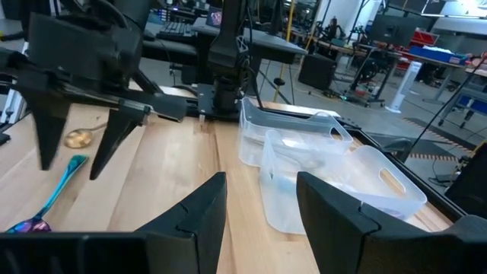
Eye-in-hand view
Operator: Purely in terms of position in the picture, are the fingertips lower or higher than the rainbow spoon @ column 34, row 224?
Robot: The fingertips are higher in the picture.
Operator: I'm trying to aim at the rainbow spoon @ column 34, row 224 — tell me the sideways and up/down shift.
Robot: Lining the jaws up with the rainbow spoon @ column 34, row 224 requires a translation of 21.1 cm to the left and 10.5 cm down.
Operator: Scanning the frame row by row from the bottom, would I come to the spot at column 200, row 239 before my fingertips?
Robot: Yes.
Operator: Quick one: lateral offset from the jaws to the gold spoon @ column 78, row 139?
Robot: To line the gripper up with the gold spoon @ column 78, row 139, it needs to move 27.0 cm to the left.
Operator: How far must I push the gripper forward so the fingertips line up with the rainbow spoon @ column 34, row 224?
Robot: Depth-wise, along the approach, the rainbow spoon @ column 34, row 224 lies in front of the fingers by 9.5 cm.
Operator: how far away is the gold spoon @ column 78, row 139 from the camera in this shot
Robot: Looking through the camera, the gold spoon @ column 78, row 139 is about 38.8 cm away.
